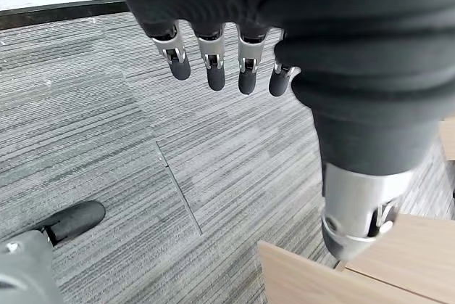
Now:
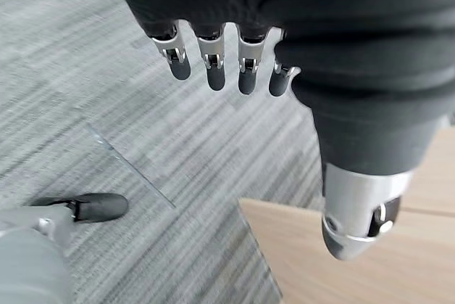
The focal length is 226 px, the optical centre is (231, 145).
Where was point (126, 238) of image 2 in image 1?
[155, 251]
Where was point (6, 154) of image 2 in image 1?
[87, 151]
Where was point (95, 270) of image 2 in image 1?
[123, 276]
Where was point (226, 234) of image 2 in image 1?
[238, 271]
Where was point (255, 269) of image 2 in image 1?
out of view
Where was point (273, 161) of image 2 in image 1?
[291, 211]
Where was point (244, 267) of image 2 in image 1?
out of view
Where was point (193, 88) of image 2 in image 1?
[241, 129]
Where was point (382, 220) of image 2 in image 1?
on the gripper
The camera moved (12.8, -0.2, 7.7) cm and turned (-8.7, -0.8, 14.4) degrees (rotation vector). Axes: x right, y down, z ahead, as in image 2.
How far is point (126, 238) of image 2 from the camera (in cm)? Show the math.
In image 1: (155, 251)
Lens distortion: small
Without the rotation = (155, 251) rotated by (8.7, 0.8, -14.4) degrees = (186, 225)
Disparity in x = 186 − 126 = 60 px
Pixels from centre = 186 − 231 = -45 px
Depth = (focal length × move right − pixels from centre × move ahead) / disparity = (226 × 12.8 − (-45) × 7.7) / 60 = (2892.8 − (-346.5)) / 60 = 3239.3 / 60 = 54.0 cm
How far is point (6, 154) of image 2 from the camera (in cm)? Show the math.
In image 1: (87, 151)
Lens distortion: small
Without the rotation = (87, 151) rotated by (8.7, 0.8, -14.4) degrees = (94, 152)
Disparity in x = 94 − 6 = 88 px
Pixels from centre = 94 − 231 = -137 px
Depth = (focal length × move right − pixels from centre × move ahead) / disparity = (226 × 12.8 − (-137) × 7.7) / 88 = (2892.8 − (-1054.9)) / 88 = 3947.7 / 88 = 44.9 cm
